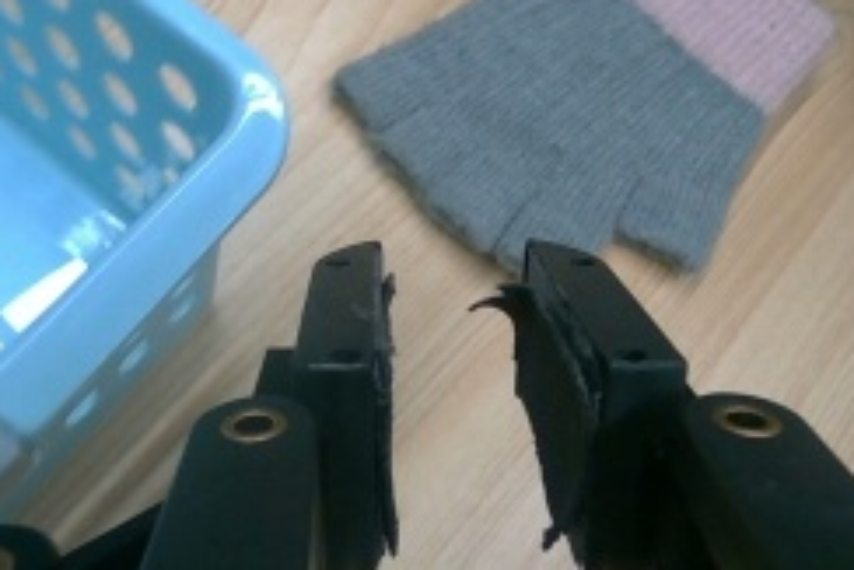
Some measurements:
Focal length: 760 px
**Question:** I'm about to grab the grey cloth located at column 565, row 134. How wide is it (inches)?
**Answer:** Edge to edge, the grey cloth located at column 565, row 134 spans 4.4 inches.

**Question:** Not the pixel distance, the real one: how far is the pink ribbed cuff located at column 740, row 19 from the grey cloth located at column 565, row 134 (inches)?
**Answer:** The pink ribbed cuff located at column 740, row 19 and the grey cloth located at column 565, row 134 are 3.8 inches apart.

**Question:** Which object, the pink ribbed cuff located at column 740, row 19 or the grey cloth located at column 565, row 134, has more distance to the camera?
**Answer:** Between the grey cloth located at column 565, row 134 and the pink ribbed cuff located at column 740, row 19, the one that lies farther from the camera is the pink ribbed cuff.

